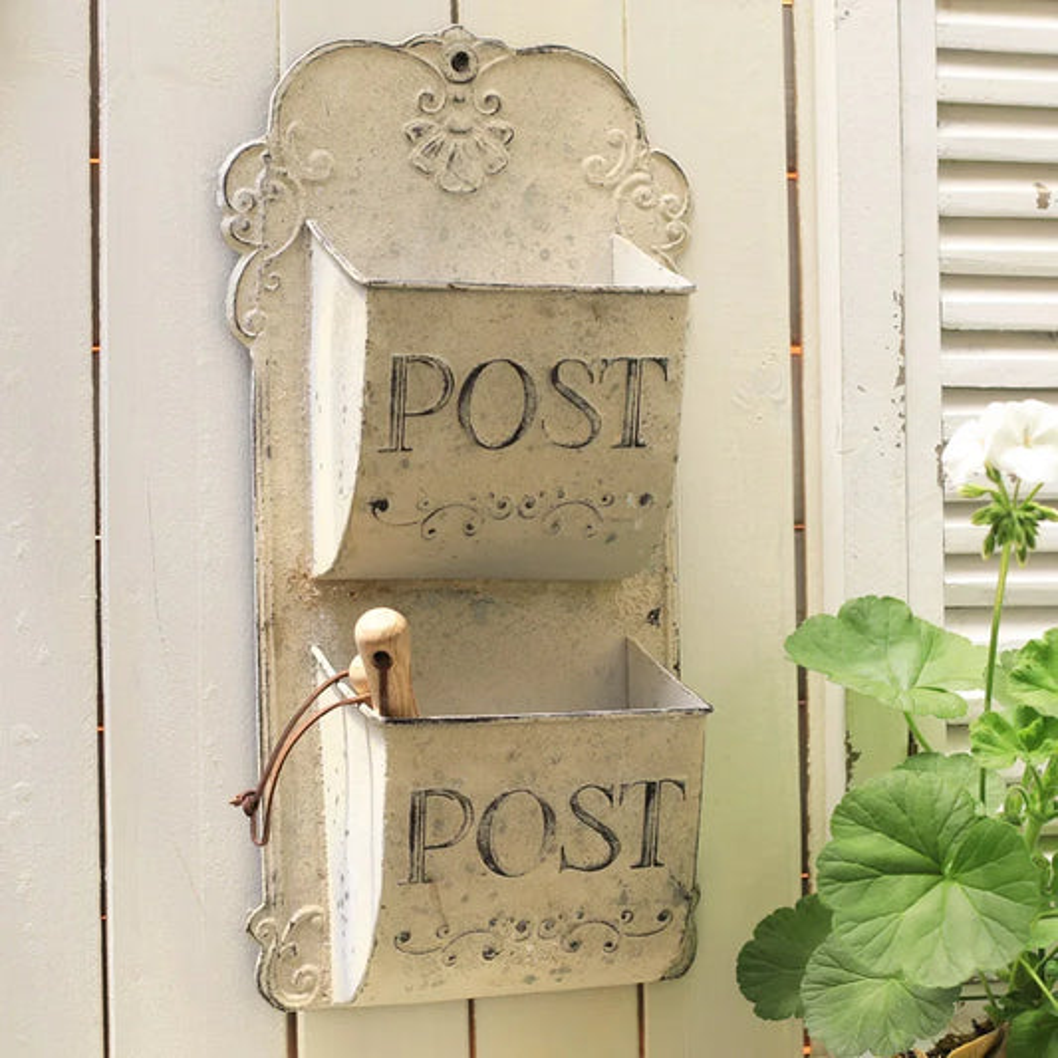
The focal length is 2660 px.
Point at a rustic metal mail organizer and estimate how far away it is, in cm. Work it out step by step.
Location: (469, 519)
Endpoints: (453, 26), (485, 987)
Size in the image = sqrt((485 - 453)^2 + (987 - 26)^2) = 962 px
Real size: about 47.7 cm
Depth = focal length * real size / size in the image = 2660 * 47.7 / 962 = 131.9 cm
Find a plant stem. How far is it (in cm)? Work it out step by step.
Location: (993, 640)
Endpoints: (981, 802), (1001, 485)
Size in the image = sqrt((1001 - 981)^2 + (802 - 485)^2) = 318 px
Real size: about 15.4 cm
Depth = focal length * real size / size in the image = 2660 * 15.4 / 318 = 128.8 cm
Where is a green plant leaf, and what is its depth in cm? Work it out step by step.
Location: (927, 880)
Endpoints: (834, 810), (1021, 949)
Size in the image = sqrt((1021 - 834)^2 + (949 - 810)^2) = 233 px
Real size: about 10.8 cm
Depth = focal length * real size / size in the image = 2660 * 10.8 / 233 = 123.3 cm
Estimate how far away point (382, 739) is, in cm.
124.4
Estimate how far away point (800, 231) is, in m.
1.441
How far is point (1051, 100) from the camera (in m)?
1.458
